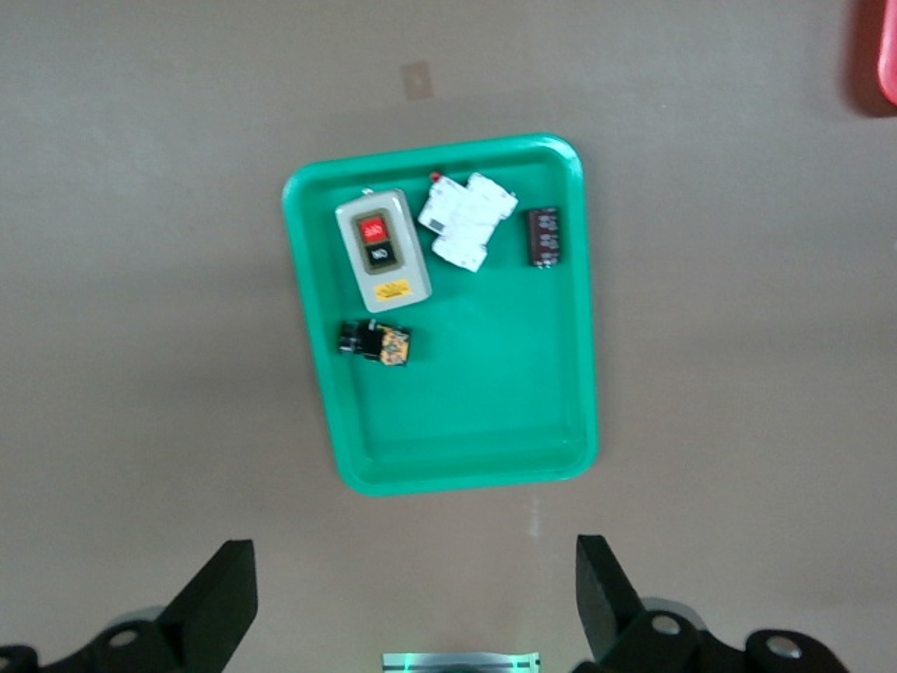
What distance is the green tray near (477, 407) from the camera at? 559 mm
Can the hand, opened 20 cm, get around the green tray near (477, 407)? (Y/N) N
